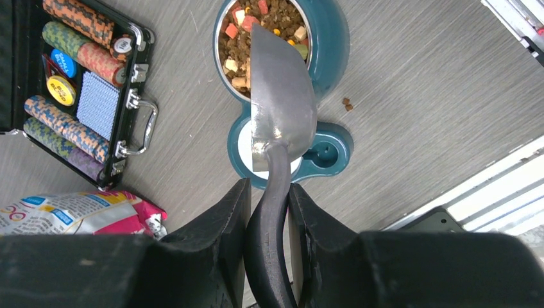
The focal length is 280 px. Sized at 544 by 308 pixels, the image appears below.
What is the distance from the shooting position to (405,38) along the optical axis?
307 mm

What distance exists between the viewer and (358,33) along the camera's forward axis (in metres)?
0.320

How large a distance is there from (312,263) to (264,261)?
0.143ft

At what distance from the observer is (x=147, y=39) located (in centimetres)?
38.5

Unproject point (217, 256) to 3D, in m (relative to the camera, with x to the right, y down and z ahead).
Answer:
(-0.013, 0.024, 0.065)

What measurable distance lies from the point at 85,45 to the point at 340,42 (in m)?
0.365

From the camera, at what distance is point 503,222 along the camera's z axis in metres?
0.332

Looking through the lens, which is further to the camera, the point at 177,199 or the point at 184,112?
the point at 177,199

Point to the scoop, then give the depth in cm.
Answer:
(282, 96), 15.0 cm

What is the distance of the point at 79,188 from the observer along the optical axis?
22.68 inches

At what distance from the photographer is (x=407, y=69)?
1.035 ft

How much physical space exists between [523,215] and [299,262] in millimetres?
372

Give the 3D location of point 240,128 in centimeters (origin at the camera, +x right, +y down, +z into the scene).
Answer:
(-4.4, -3.6, 37.3)

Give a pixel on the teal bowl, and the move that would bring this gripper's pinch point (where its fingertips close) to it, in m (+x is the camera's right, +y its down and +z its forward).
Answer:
(333, 45), offset (0.067, -0.133, 0.143)

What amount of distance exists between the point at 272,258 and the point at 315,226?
0.094 ft

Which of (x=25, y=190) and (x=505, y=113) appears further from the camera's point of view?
(x=25, y=190)

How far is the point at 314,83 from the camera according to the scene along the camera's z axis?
286 millimetres

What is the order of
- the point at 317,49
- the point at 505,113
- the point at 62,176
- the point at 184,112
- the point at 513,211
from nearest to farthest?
the point at 317,49 → the point at 505,113 → the point at 513,211 → the point at 184,112 → the point at 62,176

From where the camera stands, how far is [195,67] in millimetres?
402
